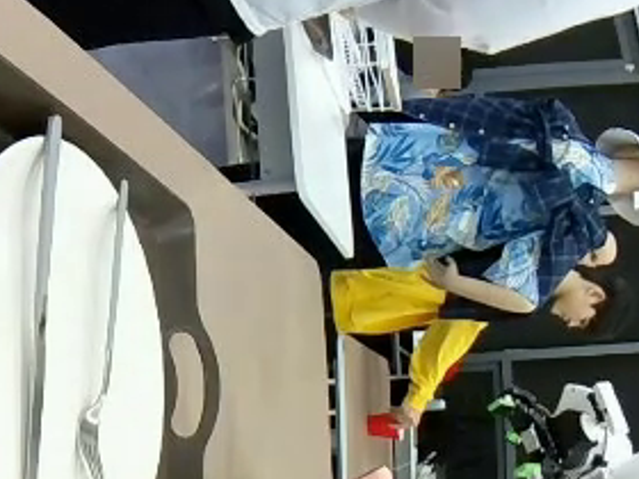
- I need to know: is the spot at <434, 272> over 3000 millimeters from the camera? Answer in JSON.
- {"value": false}
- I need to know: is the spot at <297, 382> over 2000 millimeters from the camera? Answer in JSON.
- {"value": false}
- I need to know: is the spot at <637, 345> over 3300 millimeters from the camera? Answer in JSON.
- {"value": true}
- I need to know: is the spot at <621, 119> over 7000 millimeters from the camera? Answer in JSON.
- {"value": false}
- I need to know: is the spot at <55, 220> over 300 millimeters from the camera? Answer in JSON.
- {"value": true}
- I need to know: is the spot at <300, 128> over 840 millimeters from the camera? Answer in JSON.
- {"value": true}
